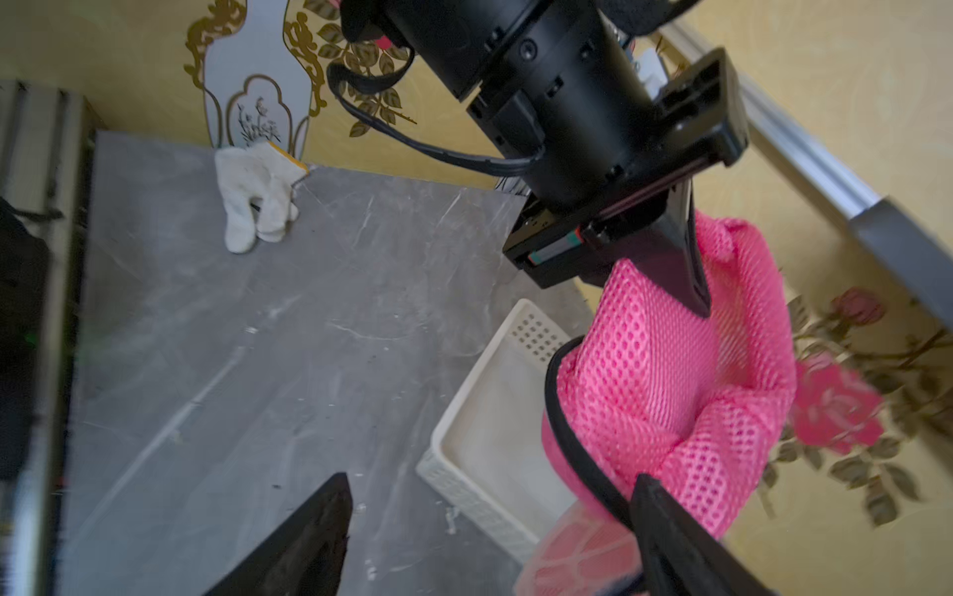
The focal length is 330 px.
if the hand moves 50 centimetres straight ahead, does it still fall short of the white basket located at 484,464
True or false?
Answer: false
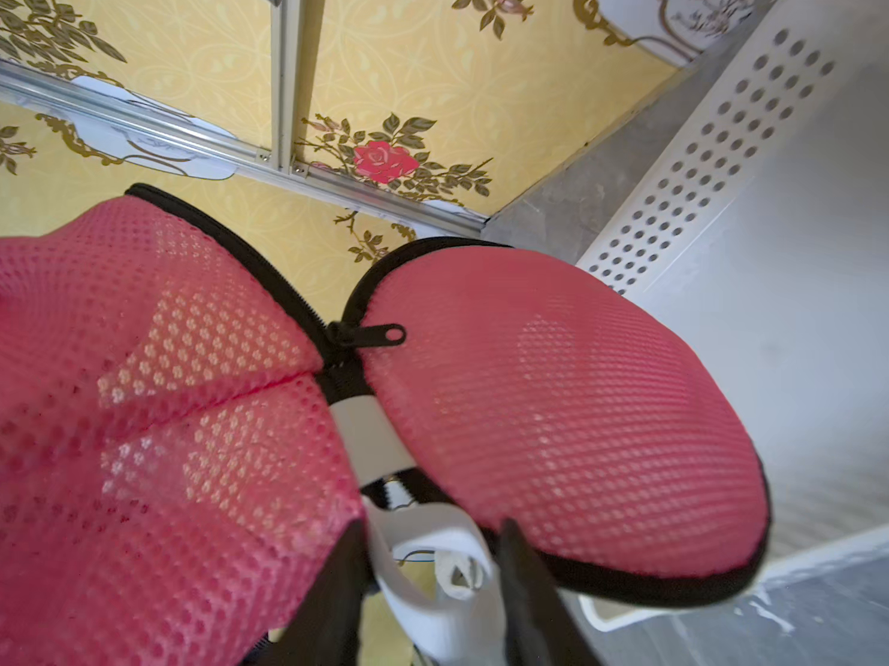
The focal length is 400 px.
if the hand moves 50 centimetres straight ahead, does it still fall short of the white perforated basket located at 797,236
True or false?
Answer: false
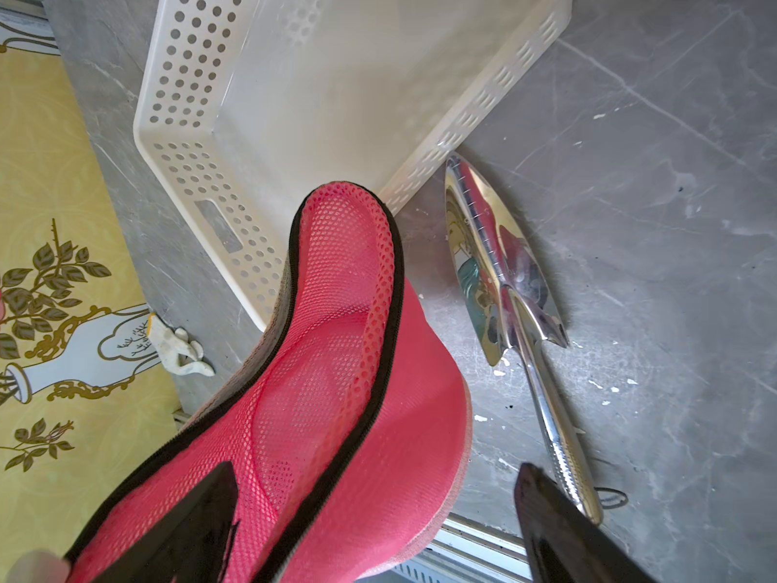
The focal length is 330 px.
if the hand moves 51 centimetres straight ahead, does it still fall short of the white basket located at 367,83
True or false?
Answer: false
